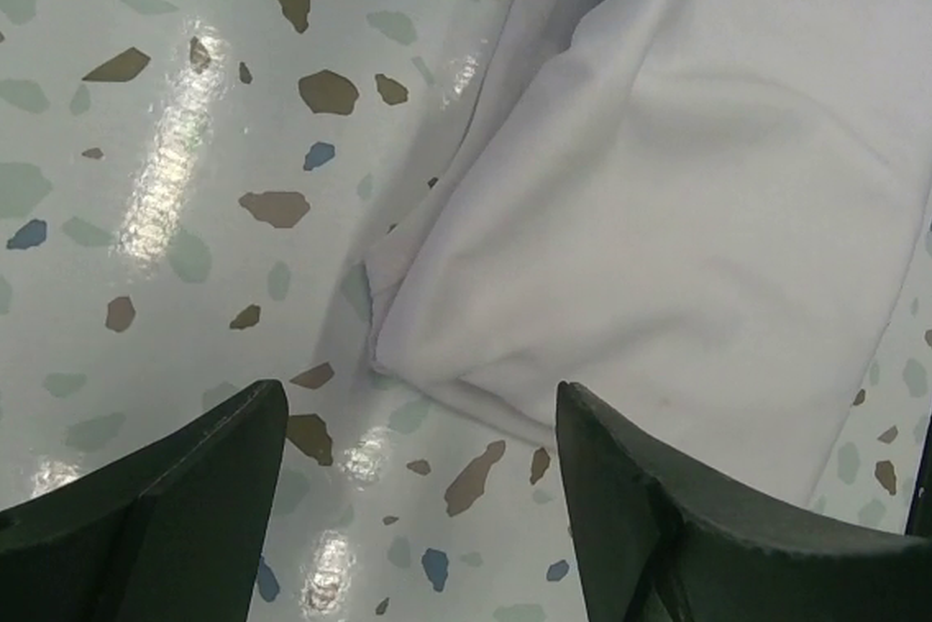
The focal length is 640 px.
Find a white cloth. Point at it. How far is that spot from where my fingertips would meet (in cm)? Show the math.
Where the fingertips would meet: at (418, 395), depth ≈ 14.8 cm
White cloth: at (675, 230), depth ≈ 21.3 cm
Forward = object depth - fingertip depth = 21.3 - 14.8 = 6.5 cm
Right of the fingertips ≈ 8.2 cm
Down from the fingertips ≈ -4.4 cm
Distance = √(forward² + right² + down²) = √(6.5² + 8.2² + (-4.4)²) = 11.4 cm
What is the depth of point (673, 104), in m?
0.20
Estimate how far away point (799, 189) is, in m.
0.23
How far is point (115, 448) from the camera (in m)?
0.18
